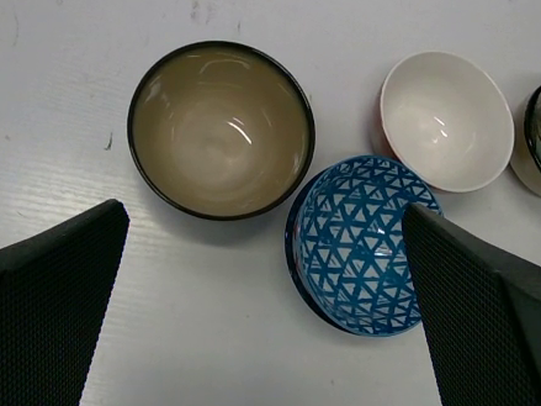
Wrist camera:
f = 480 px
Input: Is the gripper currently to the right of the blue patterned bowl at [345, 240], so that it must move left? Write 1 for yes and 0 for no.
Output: 0
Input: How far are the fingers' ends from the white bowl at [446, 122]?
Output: 31cm
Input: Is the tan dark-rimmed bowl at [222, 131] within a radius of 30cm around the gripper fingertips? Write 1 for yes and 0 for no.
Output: 1
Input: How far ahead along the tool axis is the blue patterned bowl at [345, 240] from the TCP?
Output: 10cm
